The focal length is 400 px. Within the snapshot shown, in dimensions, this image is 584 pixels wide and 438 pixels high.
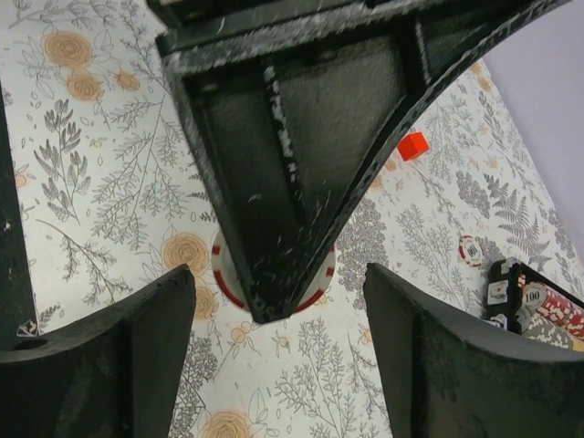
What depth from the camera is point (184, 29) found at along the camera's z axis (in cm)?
8.6

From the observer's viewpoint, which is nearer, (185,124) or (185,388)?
(185,124)

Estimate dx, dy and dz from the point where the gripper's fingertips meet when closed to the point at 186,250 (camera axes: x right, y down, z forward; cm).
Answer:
(-8.5, 0.7, 18.4)

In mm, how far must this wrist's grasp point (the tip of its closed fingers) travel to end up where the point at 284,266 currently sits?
34

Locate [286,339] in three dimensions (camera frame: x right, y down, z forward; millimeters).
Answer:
(-5, 107, 346)

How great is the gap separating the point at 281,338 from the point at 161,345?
25.5 centimetres

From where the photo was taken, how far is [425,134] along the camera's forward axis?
0.542 meters

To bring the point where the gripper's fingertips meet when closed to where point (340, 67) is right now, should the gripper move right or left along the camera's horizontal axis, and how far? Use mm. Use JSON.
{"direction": "right", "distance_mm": 17}

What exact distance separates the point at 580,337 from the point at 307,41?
0.555m

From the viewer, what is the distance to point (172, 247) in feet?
1.078

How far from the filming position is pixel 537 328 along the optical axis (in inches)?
17.11

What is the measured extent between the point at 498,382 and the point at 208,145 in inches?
3.06

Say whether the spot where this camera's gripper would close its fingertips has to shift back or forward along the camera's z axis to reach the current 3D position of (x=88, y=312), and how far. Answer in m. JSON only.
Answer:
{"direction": "forward", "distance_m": 0.134}

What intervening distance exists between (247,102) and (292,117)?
0.039 ft

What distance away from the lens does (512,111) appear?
0.674 m

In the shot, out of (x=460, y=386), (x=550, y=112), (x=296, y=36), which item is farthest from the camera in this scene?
(x=550, y=112)

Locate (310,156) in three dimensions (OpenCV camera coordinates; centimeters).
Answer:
(0.5, -1.7, 10.5)

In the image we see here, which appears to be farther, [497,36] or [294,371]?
[294,371]

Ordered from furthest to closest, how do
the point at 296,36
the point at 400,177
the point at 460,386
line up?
the point at 400,177
the point at 296,36
the point at 460,386

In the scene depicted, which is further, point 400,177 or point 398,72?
point 400,177

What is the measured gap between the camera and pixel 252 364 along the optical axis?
0.325m

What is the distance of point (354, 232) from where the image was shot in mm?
424

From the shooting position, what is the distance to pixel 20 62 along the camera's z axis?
325mm

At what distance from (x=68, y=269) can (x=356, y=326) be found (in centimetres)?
25.7

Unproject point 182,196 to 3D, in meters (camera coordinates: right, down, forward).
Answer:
(-0.098, -0.020, 0.349)

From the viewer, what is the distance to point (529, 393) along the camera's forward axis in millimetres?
50

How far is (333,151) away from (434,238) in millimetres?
408
